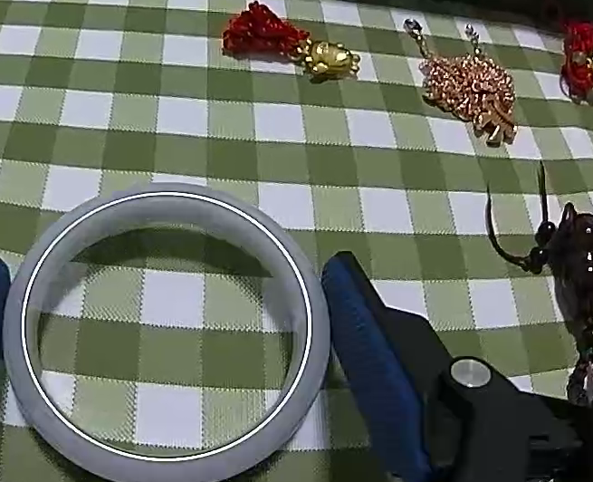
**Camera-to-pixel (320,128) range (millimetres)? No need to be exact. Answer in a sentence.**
Pixel (320,128) sits 167 millimetres from the camera.

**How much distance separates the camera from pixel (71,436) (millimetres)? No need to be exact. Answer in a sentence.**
The distance between the lens and pixel (71,436) is 102 millimetres.

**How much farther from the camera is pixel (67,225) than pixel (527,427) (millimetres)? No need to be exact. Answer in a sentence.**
The distance from the camera to pixel (67,225) minus the distance to pixel (527,427) comes out to 47 millimetres.

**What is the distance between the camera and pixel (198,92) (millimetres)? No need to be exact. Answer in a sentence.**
The distance from the camera to pixel (198,92) is 164 millimetres.

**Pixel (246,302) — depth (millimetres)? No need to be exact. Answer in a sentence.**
Measured from the camera, pixel (246,302) is 135 millimetres away.

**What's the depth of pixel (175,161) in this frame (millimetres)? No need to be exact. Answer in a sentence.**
Pixel (175,161) lies at roughly 150 millimetres from the camera.

